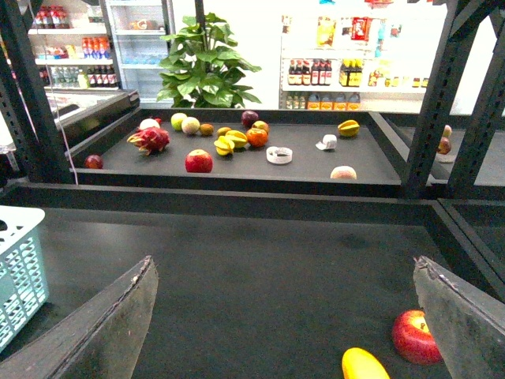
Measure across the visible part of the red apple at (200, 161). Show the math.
Physical size ≈ 9.0 cm
Edge pixels: (185, 161), (212, 161)
Apparent size = 212 − 185 = 27 px
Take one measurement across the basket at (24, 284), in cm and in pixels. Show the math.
Physical size ≈ 20.9 cm
Edge pixels: (24, 208), (24, 325)
Apparent size = 325 − 208 = 117 px
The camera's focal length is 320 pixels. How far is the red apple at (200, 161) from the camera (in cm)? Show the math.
Distance from the camera = focal length × physical size / apparent size = 320 × 9.0 / 27 = 106.7 cm
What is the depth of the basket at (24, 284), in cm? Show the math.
Distance from the camera = focal length × physical size / apparent size = 320 × 20.9 / 117 = 57.2 cm
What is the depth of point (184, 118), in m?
1.49
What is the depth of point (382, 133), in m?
1.26
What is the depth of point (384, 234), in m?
0.79
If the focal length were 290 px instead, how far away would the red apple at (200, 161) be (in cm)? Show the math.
Distance from the camera = focal length × physical size / apparent size = 290 × 9.0 / 27 = 96.7 cm
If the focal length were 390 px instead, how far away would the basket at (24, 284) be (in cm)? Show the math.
Distance from the camera = focal length × physical size / apparent size = 390 × 20.9 / 117 = 69.7 cm
